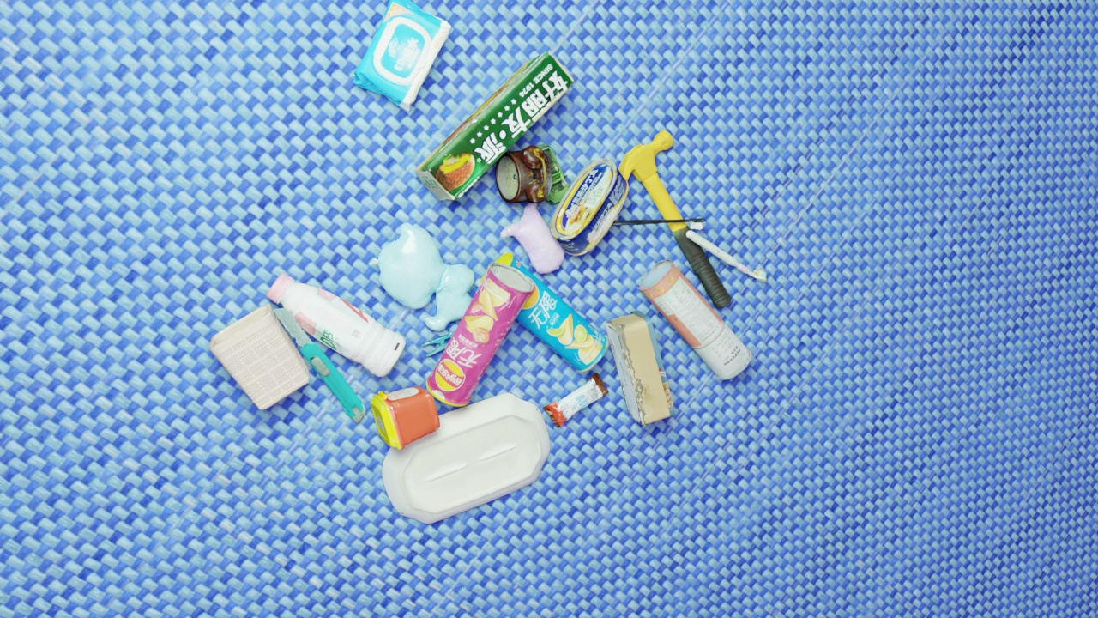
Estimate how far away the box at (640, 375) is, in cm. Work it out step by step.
Edge pixels: (625, 315), (654, 422)
Real span parallel to the image plane ≈ 17.6 cm
Apparent span = sqrt((654 - 625)^2 + (422 - 315)^2) = 111 px
Focal length ≈ 790 px
Depth = focal length * real span / apparent span = 790 * 17.6 / 111 = 125.3 cm
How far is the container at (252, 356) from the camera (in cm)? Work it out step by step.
Edge pixels: (236, 321), (283, 399)
Real span parallel to the image plane ≈ 12.4 cm
Apparent span = sqrt((283 - 236)^2 + (399 - 321)^2) = 91 px
Depth = focal length * real span / apparent span = 790 * 12.4 / 91 = 107.6 cm
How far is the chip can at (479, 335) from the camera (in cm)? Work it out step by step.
Edge pixels: (516, 269), (440, 401)
Real span parallel to the image plane ≈ 21.8 cm
Apparent span = sqrt((516 - 440)^2 + (401 - 269)^2) = 152 px
Depth = focal length * real span / apparent span = 790 * 21.8 / 152 = 113.3 cm
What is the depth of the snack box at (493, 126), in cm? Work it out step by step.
Edge pixels: (430, 191), (560, 63)
Real span parallel to the image plane ≈ 25.9 cm
Apparent span = sqrt((560 - 430)^2 + (191 - 63)^2) = 182 px
Depth = focal length * real span / apparent span = 790 * 25.9 / 182 = 112.4 cm
